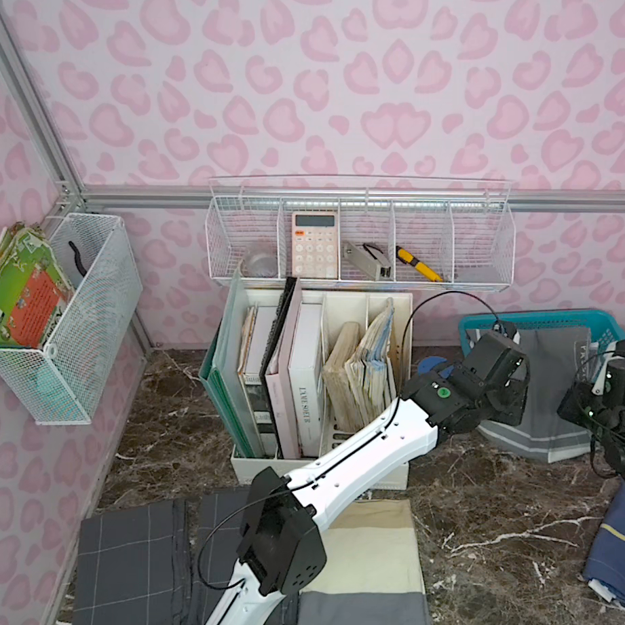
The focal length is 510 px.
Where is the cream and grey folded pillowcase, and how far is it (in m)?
(368, 609), 0.830 m
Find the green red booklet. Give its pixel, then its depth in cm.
(25, 290), 74.8 cm
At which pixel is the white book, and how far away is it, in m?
(305, 367), 0.833 m
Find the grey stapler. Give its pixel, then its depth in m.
(366, 255), 1.009 m
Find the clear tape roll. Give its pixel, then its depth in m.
(264, 267), 1.000 m
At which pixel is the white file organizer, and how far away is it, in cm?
(322, 363), 93.3 cm
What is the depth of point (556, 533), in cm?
92.5
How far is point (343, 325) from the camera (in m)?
0.994
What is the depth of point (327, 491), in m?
0.539
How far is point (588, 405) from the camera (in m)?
0.757
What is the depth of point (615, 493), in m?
0.972
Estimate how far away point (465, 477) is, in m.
1.002
